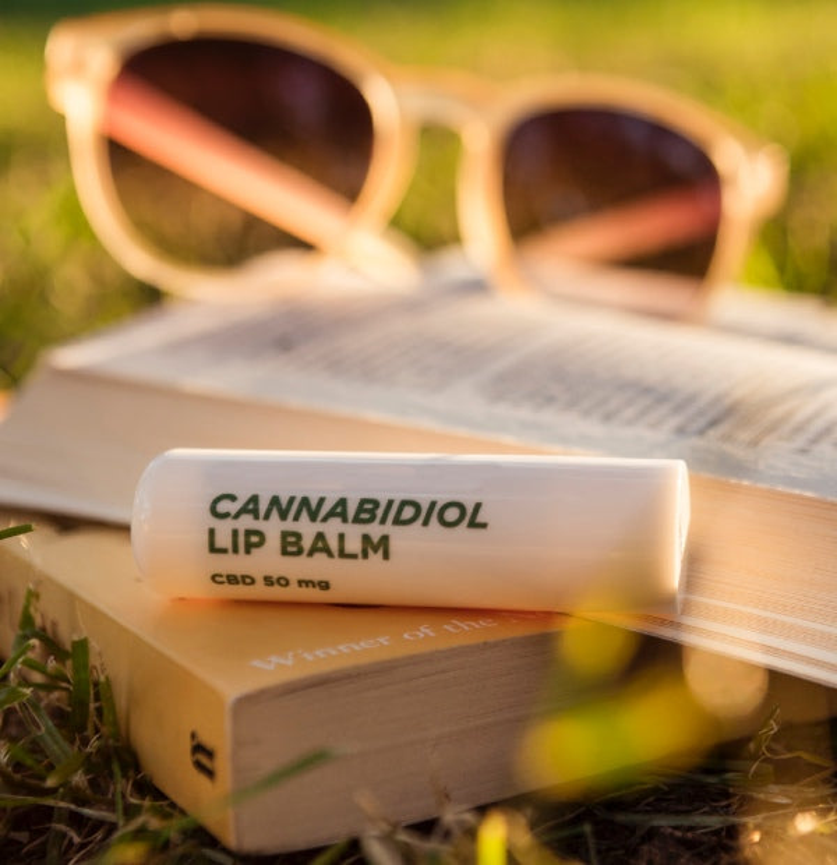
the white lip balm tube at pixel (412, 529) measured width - 1.8 centimetres
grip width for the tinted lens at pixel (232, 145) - 4.8 centimetres
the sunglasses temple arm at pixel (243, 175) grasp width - 1.1 centimetres
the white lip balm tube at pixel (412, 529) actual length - 6.8 centimetres
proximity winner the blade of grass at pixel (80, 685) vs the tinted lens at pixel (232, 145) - the blade of grass
